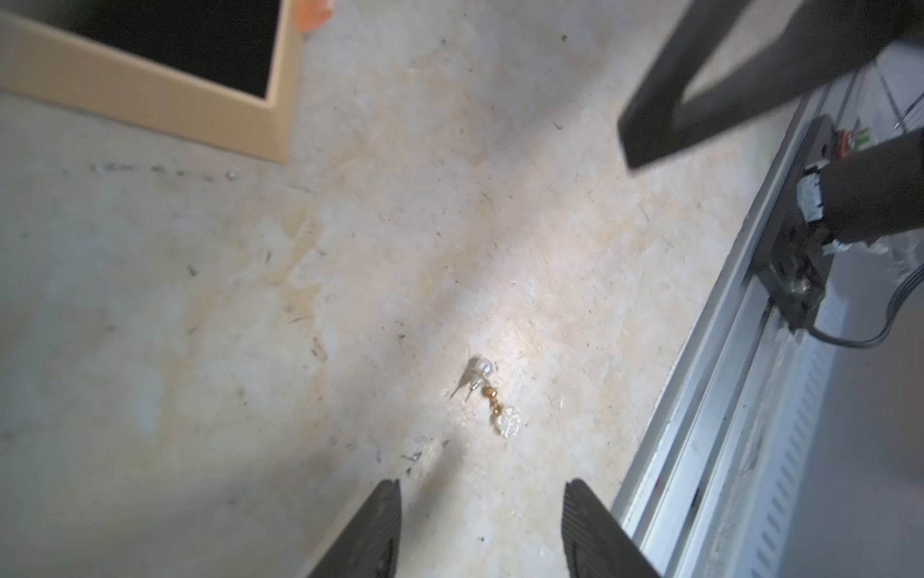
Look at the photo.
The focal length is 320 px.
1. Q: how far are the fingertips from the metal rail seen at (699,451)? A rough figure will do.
0.17 m, roughly.
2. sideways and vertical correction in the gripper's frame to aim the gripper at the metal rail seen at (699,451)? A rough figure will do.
It's 0.13 m to the right and 0.07 m down.
